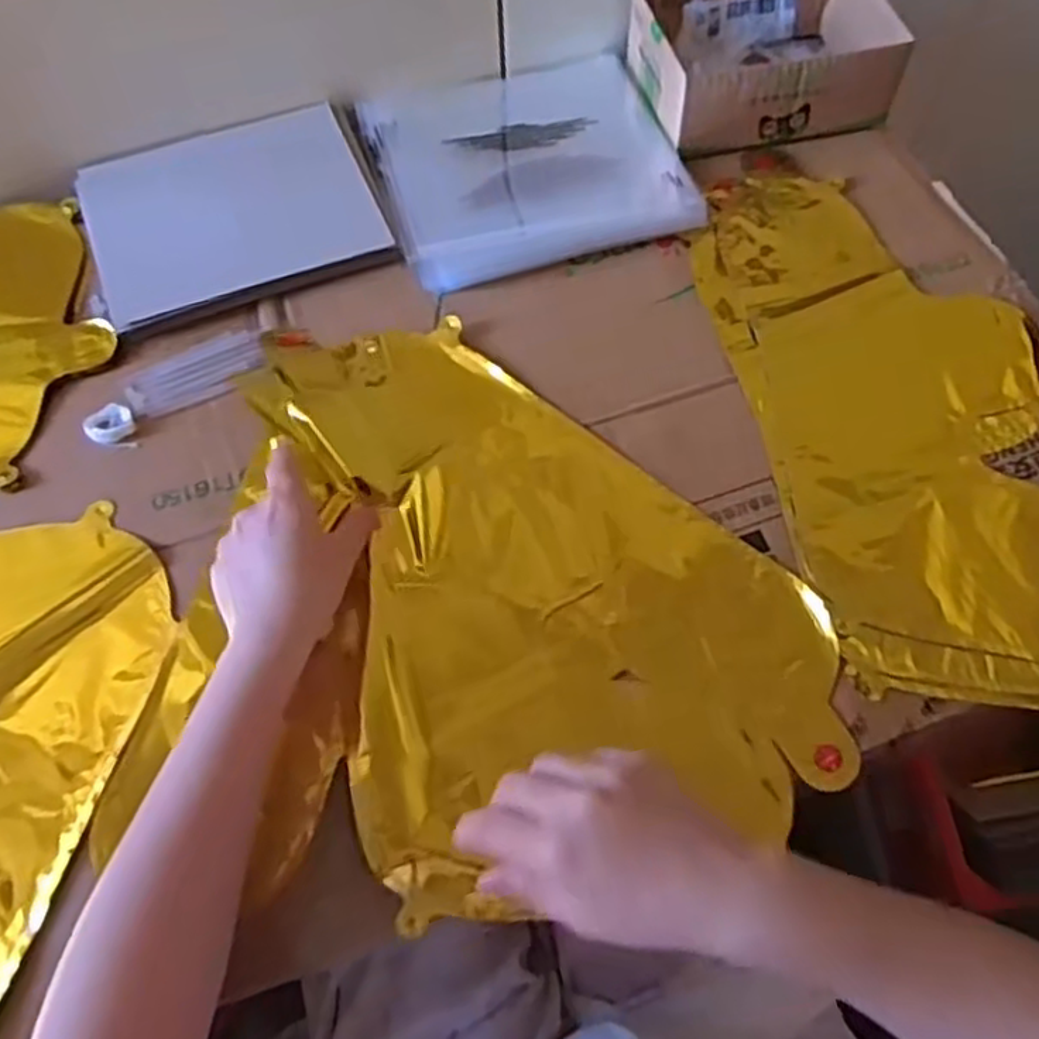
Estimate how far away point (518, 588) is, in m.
0.51
